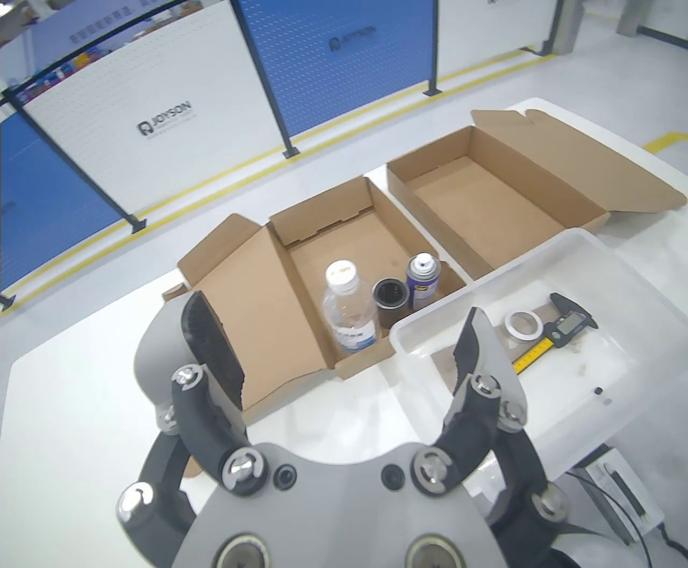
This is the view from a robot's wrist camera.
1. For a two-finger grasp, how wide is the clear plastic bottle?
around 5.6 centimetres
